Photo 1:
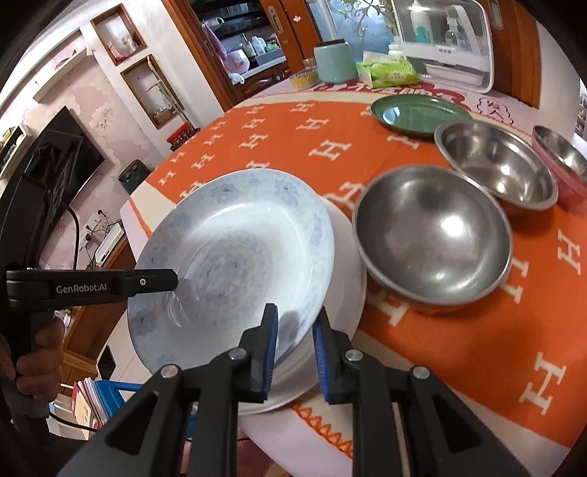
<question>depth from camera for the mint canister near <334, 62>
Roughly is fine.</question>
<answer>Around 0.43 m.</answer>
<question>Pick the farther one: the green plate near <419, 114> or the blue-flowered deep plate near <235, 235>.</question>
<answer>The green plate, it's more distant.</answer>
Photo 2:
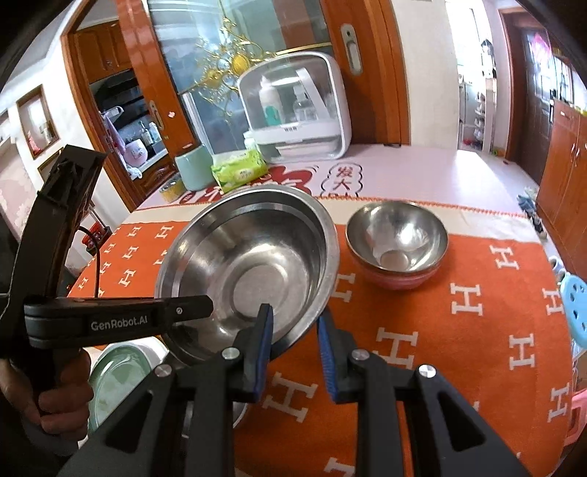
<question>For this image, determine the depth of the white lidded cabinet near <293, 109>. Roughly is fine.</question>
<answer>Roughly 0.49 m from the viewpoint.</answer>
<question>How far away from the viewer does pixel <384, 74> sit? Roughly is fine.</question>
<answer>0.42 m or so.</answer>
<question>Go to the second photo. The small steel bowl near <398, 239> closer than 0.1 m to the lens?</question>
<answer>no</answer>
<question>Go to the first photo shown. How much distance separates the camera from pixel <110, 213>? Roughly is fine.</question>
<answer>Somewhere near 1.31 m.</answer>
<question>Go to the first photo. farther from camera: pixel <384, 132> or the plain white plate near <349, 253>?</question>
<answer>Pixel <384, 132> is the farther one.</answer>
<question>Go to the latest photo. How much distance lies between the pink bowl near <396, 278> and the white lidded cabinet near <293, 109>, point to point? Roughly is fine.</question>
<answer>roughly 0.50 m</answer>
